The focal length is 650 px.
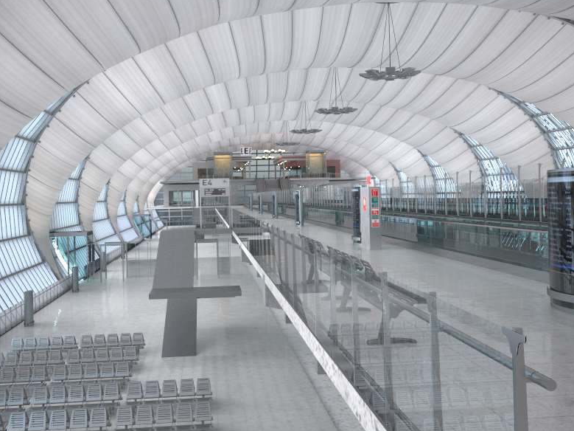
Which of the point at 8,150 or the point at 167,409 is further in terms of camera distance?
the point at 8,150

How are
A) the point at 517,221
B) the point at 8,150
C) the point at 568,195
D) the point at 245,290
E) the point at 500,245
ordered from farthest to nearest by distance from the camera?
the point at 245,290
the point at 8,150
the point at 517,221
the point at 500,245
the point at 568,195

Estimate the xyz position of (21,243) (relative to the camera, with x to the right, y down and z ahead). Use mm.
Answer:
(-18036, 1927, 44238)

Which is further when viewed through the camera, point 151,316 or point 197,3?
point 151,316

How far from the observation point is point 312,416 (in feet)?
64.8

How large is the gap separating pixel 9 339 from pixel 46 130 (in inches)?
681

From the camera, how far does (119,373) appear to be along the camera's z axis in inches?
928

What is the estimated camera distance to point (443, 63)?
50.5 meters

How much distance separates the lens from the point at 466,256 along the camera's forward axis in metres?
14.9

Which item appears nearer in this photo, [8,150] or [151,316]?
[151,316]

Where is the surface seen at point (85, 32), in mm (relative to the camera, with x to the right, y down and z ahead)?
(-8651, -7811, 27592)

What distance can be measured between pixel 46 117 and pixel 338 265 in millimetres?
40413

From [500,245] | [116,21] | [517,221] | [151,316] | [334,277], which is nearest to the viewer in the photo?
[334,277]

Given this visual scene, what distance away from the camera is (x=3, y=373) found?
75.0 ft

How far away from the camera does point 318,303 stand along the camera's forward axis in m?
7.20

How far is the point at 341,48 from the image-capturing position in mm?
47721

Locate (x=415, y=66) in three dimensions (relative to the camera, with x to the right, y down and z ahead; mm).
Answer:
(10254, -11869, 51737)

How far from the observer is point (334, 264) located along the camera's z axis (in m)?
6.21

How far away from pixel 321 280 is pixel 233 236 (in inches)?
1075

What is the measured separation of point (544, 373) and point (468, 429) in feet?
10.2

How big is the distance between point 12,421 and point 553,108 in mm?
48644

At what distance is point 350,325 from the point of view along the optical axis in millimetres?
5609

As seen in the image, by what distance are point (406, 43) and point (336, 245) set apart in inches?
1207
